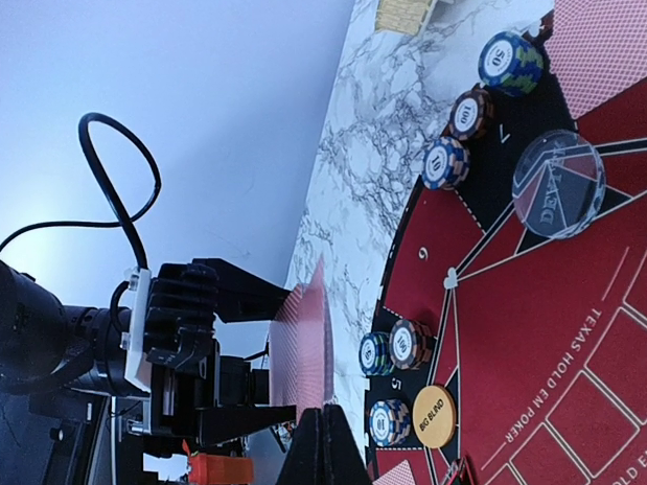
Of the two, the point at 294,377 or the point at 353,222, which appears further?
the point at 353,222

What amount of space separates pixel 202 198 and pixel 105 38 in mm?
361

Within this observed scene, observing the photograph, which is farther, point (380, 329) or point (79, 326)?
point (380, 329)

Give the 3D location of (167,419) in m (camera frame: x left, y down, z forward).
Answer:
(0.083, 0.095, 0.165)

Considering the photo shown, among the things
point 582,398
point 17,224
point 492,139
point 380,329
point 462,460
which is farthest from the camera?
point 17,224

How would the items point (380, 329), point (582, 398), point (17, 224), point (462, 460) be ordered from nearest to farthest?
point (582, 398), point (462, 460), point (380, 329), point (17, 224)

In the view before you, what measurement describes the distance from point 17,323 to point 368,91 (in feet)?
1.494

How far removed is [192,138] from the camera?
60.7cm

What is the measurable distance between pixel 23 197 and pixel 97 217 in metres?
0.181

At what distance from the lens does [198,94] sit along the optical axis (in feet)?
1.894

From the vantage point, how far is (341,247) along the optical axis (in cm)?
47.0

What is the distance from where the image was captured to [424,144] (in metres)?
0.314

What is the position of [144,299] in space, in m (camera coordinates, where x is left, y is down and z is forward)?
(0.070, 0.022, 0.128)

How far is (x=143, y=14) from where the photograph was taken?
0.493 m

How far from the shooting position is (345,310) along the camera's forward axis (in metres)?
0.428

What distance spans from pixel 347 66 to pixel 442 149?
36.5 cm

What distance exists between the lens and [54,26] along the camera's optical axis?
44.6 centimetres

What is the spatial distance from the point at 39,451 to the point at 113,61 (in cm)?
511.1

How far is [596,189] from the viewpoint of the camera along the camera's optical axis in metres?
0.143

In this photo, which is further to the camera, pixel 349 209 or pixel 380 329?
pixel 349 209

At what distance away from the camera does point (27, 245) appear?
58.0cm

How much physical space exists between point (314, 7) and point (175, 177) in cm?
40.6

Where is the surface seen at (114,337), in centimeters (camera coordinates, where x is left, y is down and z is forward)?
(12.0, 5.5, 17.9)
